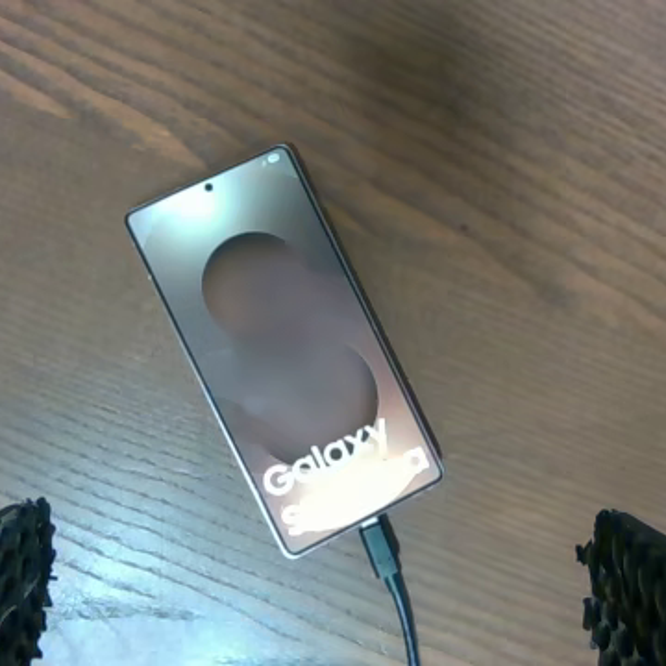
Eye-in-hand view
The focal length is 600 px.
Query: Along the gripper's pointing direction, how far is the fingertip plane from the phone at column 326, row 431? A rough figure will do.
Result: Roughly 0.14 meters.
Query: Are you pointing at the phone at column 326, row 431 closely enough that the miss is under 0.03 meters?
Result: No.
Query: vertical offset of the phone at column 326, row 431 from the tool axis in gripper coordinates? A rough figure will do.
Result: Down by 0.08 meters.
